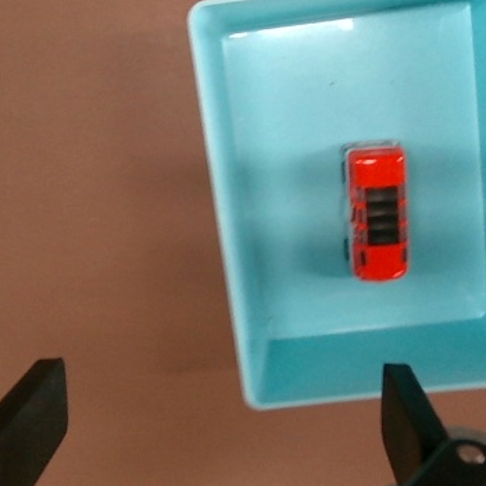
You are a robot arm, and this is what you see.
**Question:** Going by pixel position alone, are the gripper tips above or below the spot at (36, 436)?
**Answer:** above

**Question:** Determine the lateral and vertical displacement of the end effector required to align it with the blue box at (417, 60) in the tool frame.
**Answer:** 15.0 centimeters to the right, 13.0 centimeters up

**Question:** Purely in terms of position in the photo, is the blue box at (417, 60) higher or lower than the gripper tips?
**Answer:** higher

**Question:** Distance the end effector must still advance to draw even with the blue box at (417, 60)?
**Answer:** 32.9 centimeters

